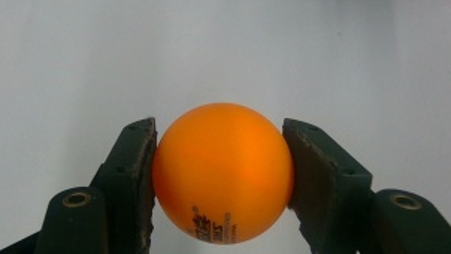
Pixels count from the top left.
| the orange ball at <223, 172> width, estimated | 35 mm |
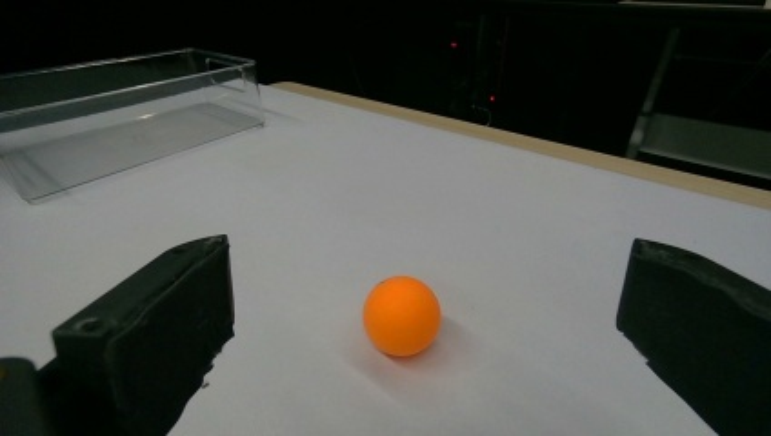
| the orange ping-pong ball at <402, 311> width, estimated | 37 mm |
